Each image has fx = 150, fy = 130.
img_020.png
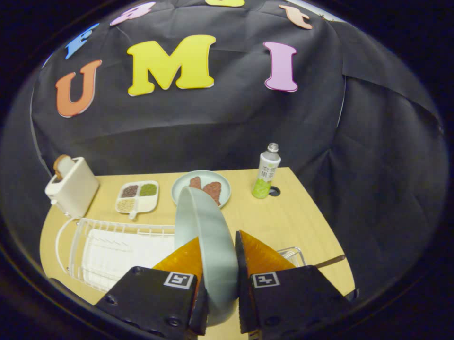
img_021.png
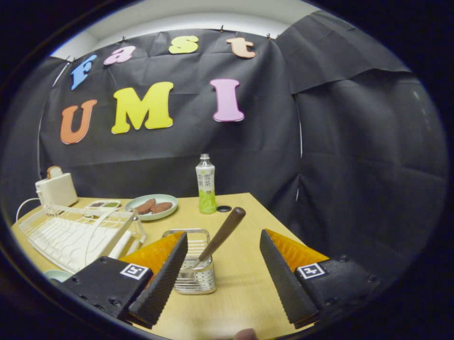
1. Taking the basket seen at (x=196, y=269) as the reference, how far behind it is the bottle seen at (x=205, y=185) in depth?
33.2 centimeters.
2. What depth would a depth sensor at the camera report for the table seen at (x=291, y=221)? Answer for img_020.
Close to 44.2 centimeters.
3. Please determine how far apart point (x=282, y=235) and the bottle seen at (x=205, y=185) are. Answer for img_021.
roughly 28.4 centimeters
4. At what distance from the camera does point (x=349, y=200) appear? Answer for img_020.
It's roughly 64.1 centimeters from the lens.
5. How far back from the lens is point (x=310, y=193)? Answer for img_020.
Point (x=310, y=193) sits about 100.7 centimeters away.
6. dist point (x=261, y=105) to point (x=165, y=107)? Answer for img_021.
Around 53.1 centimeters.
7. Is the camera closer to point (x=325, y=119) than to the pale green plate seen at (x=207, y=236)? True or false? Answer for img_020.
False.
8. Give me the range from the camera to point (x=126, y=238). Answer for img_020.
The camera is 33.0 centimeters from point (x=126, y=238).
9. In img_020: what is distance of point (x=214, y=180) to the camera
Around 59.5 centimeters.
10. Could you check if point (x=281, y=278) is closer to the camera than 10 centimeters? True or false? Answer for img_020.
True.
